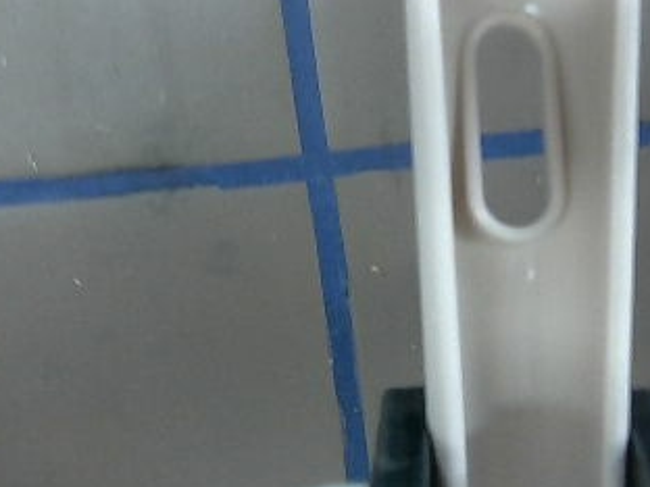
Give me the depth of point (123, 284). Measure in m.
0.386
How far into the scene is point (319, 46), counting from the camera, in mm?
355
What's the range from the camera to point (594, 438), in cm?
14.7
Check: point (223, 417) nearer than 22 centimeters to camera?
no
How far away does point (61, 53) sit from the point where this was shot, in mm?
362
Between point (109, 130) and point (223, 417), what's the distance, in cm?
12.1
